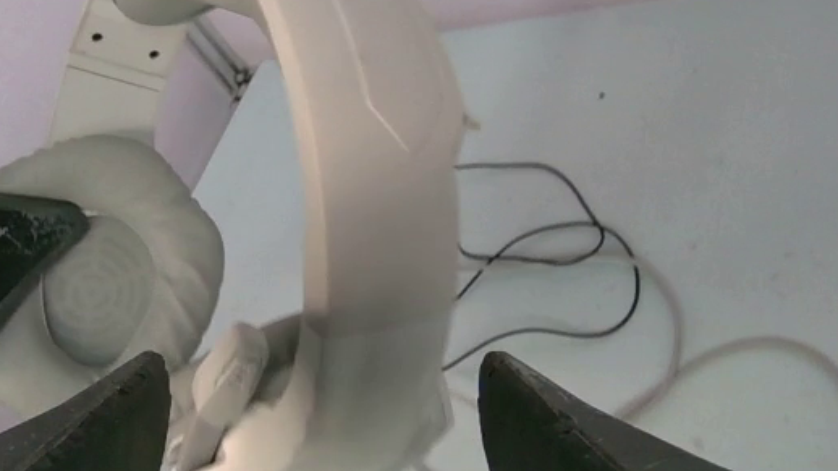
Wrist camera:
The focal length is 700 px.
**Question:** Once the picture is given a quarter turn to the left, is the white headphones at <311, 400> positioned lower or higher than the big ear cup at <120, 303>?
(A) higher (B) lower
**Answer:** (A) higher

**Question:** Would shifting the big ear cup at <120, 303> to the right, in the camera's view, reduce its clearance from the white headphones at <311, 400>?
(A) no (B) yes
**Answer:** (B) yes

